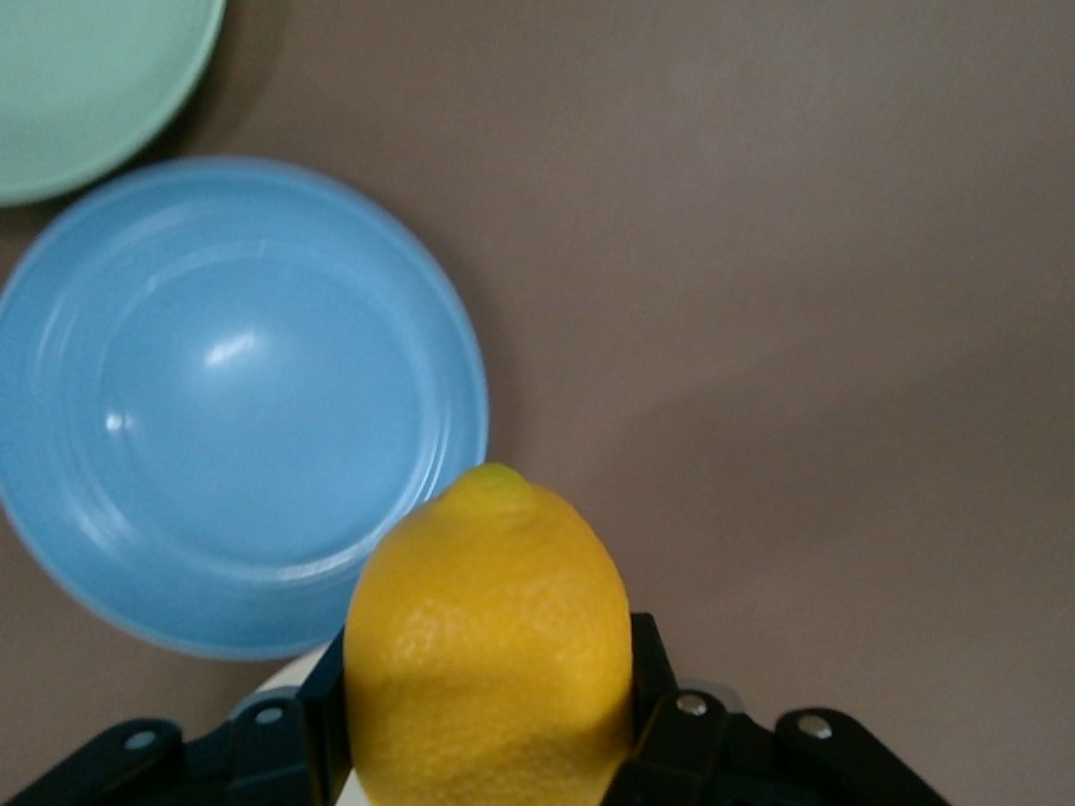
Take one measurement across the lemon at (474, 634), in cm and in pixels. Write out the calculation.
Real size ≈ 5.5 cm
Endpoints: (345, 634), (629, 634)
Size in pixels = 629 − 345 = 284 px
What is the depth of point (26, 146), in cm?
24.6
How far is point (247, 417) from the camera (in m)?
0.267
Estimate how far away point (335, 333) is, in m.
0.264
